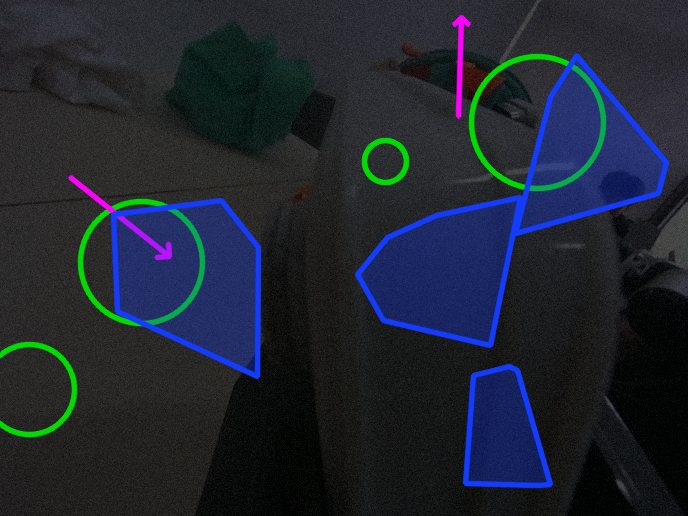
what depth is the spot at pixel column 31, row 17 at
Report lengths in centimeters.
About 39.7 cm

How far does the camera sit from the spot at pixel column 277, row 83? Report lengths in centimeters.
About 53.7 cm

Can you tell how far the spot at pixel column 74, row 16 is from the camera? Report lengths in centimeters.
About 43.3 cm

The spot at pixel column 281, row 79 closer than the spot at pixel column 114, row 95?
No

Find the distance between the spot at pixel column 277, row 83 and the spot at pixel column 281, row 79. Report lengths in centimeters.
About 0.8 cm

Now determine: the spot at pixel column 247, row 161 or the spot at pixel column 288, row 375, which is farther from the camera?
The spot at pixel column 247, row 161

